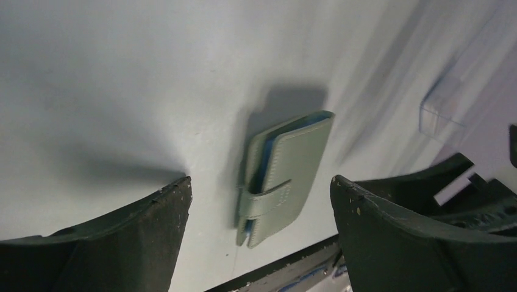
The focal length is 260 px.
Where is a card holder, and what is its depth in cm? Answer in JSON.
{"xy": [286, 149], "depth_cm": 16.1}
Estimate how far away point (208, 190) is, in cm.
16.8
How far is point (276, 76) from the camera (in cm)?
15.5
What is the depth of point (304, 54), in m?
0.161
